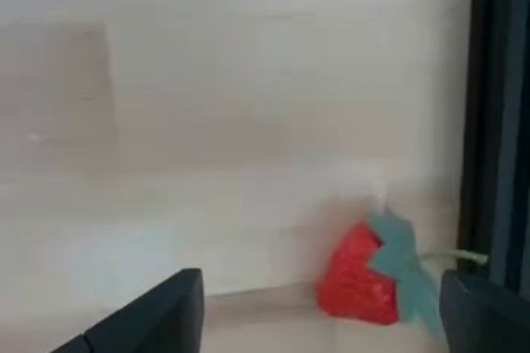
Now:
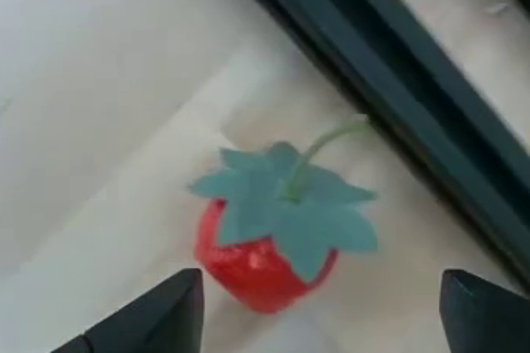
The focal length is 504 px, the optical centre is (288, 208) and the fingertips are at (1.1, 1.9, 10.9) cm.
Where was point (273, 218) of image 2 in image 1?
[400, 272]
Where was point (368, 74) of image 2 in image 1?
[497, 226]
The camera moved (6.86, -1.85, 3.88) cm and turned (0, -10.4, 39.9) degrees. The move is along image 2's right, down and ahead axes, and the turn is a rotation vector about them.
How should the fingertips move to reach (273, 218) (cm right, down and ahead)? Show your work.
In image 1: (400, 272)
Lens distortion: small
Corrected for the turn = (400, 272) rotated by (0, 10.4, -39.9) degrees = (510, 152)
Parallax in x = 510 − 273 = 237 px
Pixels from centre = 510 − 288 = 222 px
Depth = (focal length × move right − pixels from centre × move ahead) ÷ parallax = (504 × 6.86 − 222 × 3.88) ÷ 237 = (3457.44 − 861.36) ÷ 237 = 2596.08 ÷ 237 = 11.0 cm
Right of the camera = (x − centre x) × depth ÷ focal length = (273 − 288) × 11.0 ÷ 504 = -0.3 cm
Down from the camera = (y − centre y) × depth ÷ focal length = (218 − 208) × 11.0 ÷ 504 = 0.2 cm
From the fingertips = (right, down, depth) − fingertips = (-0.3, 0.2, 11.0) − (1.1, 1.9, 10.9) = (-1.4, -1.7, 0.1) cm
Between the fingers? maybe
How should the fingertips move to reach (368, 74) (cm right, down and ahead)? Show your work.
In image 1: (497, 226)
Lens distortion: small
Corrected for the turn = (497, 226) rotated by (0, 10.4, -39.9) degrees = (564, 44)
Parallax in x = 564 − 368 = 196 px
Pixels from centre = 564 − 288 = 276 px
Depth = (focal length × move right − pixels from centre × move ahead) ÷ parallax = (504 × 6.86 − 276 × 3.88) ÷ 196 = (3457.44 − 1070.88) ÷ 196 = 2386.56 ÷ 196 = 12.2 cm
Right of the camera = (x − centre x) × depth ÷ focal length = (368 − 288) × 12.2 ÷ 504 = 1.9 cm
Down from the camera = (y − centre y) × depth ÷ focal length = (74 − 208) × 12.2 ÷ 504 = -3.2 cm
From the fingertips = (right, down, depth) − fingertips = (1.9, -3.2, 12.2) − (1.1, 1.9, 10.9) = (0.8, -5.1, 1.3) cm
Between the fingers? no
